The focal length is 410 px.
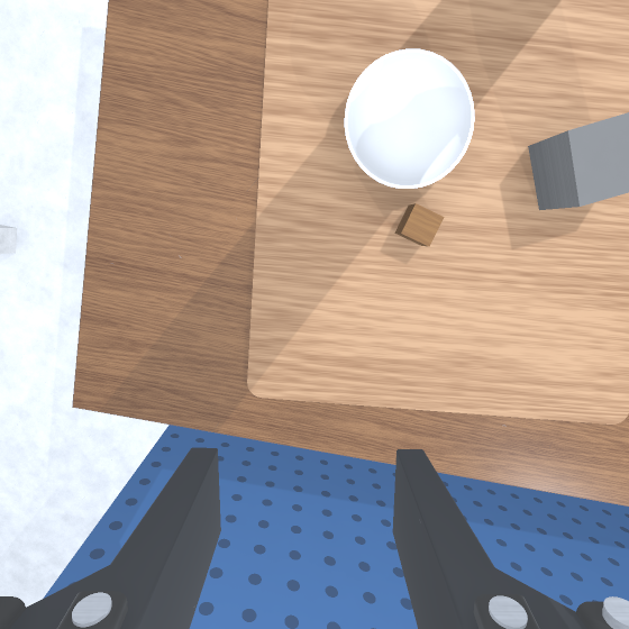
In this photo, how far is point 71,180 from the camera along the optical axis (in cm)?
129.6

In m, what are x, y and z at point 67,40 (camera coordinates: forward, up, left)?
(1.216, 0.813, 0.732)

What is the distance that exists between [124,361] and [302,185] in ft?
0.86

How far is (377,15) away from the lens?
1.216ft

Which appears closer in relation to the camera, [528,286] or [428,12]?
[428,12]

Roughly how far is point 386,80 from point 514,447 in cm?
40.6

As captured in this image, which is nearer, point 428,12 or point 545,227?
point 428,12

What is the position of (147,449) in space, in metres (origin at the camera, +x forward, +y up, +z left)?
(1.485, -0.491, 0.605)

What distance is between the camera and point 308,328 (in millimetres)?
429

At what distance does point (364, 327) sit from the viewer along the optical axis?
1.407 feet

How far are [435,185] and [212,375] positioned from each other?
300mm

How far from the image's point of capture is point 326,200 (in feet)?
1.32

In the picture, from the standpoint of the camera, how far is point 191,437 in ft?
2.93

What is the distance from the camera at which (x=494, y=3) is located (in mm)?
370

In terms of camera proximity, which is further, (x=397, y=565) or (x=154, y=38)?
(x=397, y=565)

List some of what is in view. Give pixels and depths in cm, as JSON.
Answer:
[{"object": "bowl", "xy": [409, 118], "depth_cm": 38.5}, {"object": "block", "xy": [419, 225], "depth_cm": 37.9}]

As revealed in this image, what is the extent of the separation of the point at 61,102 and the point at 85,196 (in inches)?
10.94

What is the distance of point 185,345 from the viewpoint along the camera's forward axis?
434 mm
